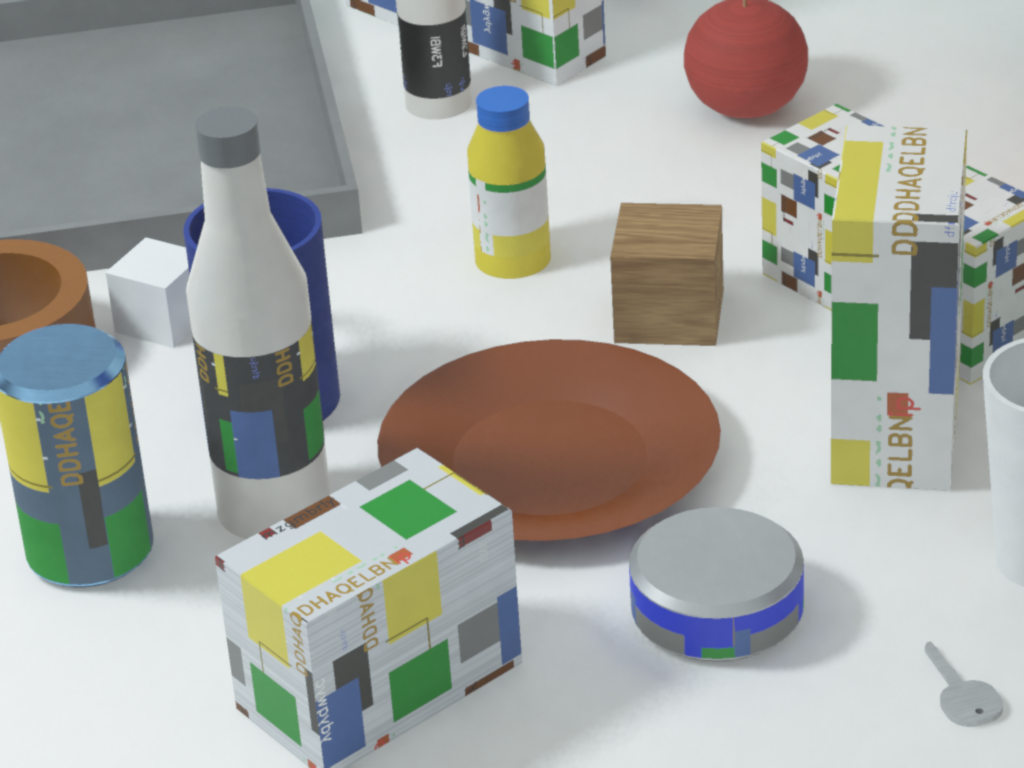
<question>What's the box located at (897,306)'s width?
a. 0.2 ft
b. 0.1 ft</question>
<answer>a.</answer>
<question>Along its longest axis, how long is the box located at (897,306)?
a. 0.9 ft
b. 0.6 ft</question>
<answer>b.</answer>
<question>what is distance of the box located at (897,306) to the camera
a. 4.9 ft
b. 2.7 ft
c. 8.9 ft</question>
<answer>a.</answer>
